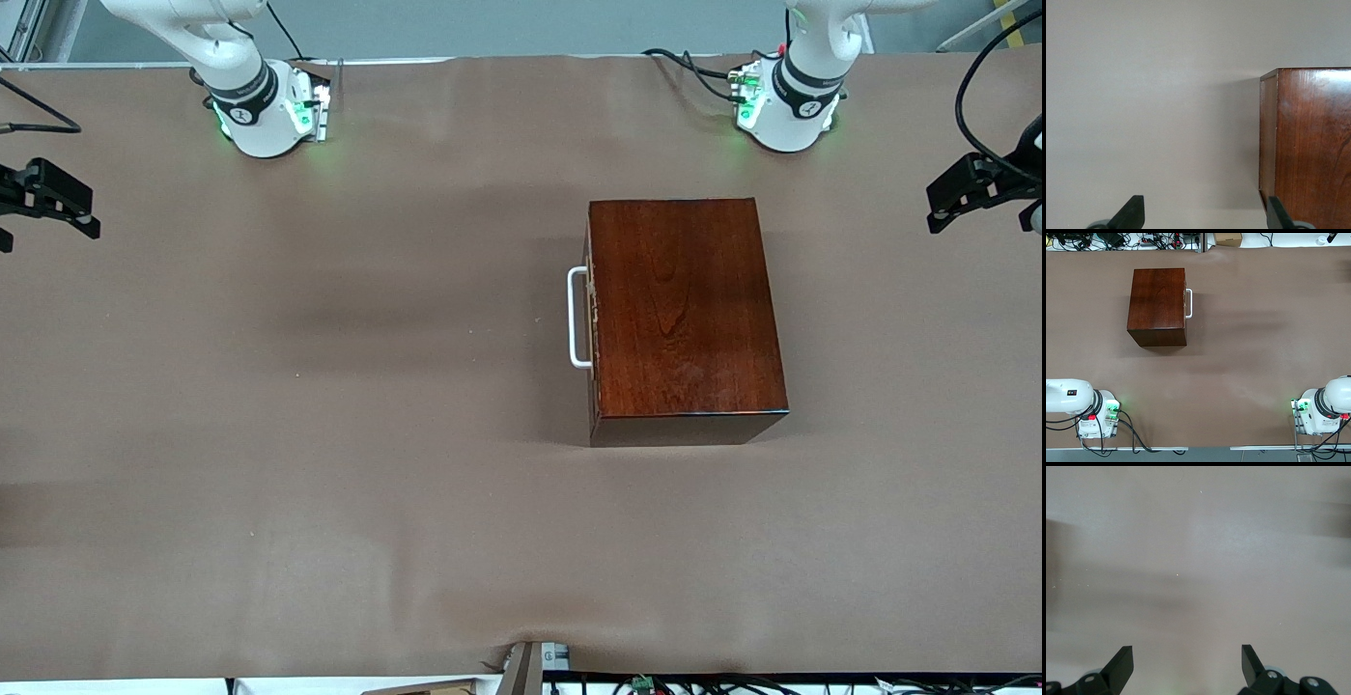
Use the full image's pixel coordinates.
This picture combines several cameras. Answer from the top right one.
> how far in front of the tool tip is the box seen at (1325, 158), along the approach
9.7 inches
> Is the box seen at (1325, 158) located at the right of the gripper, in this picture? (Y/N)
Y
